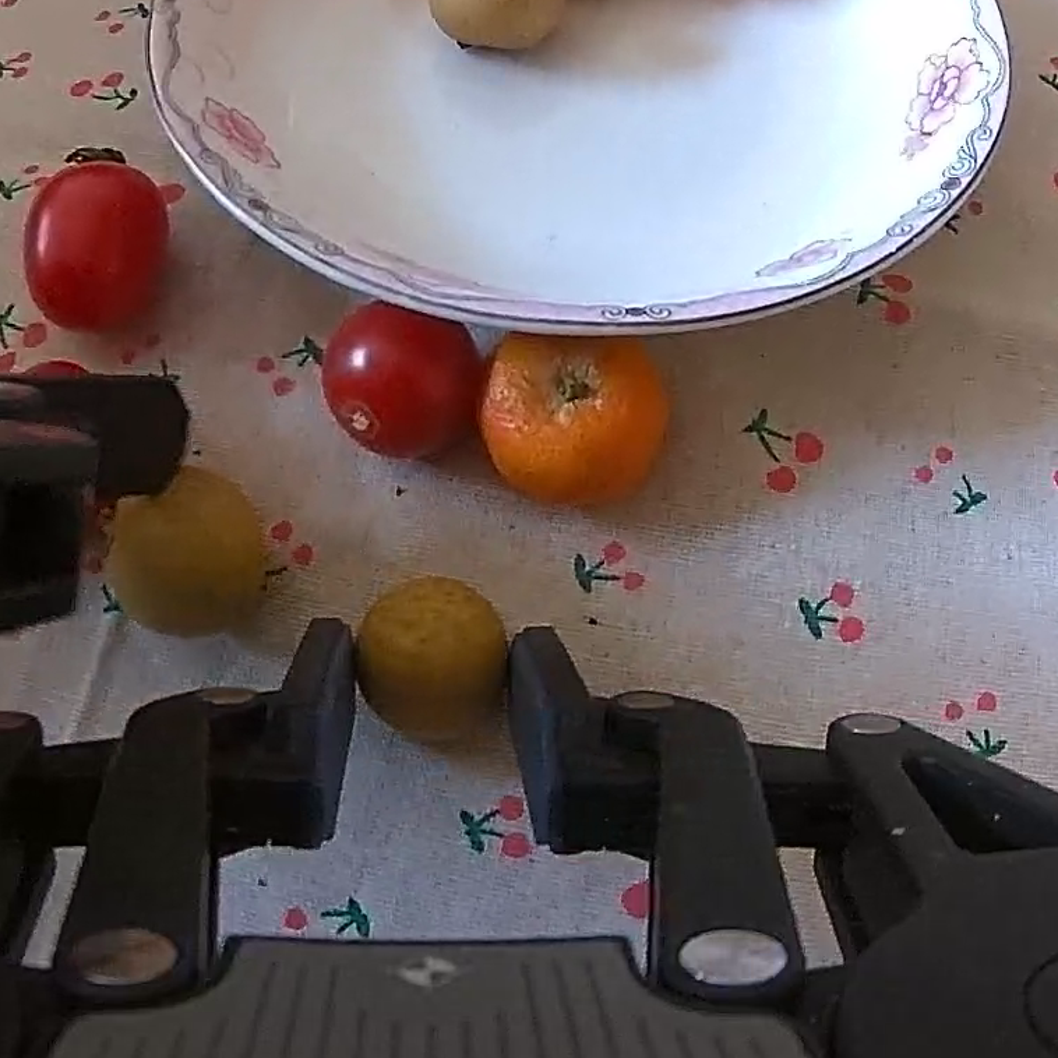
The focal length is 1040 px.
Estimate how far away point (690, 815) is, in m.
0.076
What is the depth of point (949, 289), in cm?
19.7
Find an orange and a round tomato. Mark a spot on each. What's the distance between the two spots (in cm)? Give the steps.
Orange: at (574, 416), depth ≈ 17.2 cm
Round tomato: at (404, 377), depth ≈ 17.8 cm
Offset in the image plane ≈ 2.9 cm
Depth offset = 17.8 - 17.2 = 0.6 cm
Total distance = √(offset in the image plane² + depth offset²) = √(2.9² + 0.6²) = 3.0 cm
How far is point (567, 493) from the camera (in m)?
0.176
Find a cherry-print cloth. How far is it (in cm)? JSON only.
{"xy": [1046, 626], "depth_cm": 16.4}
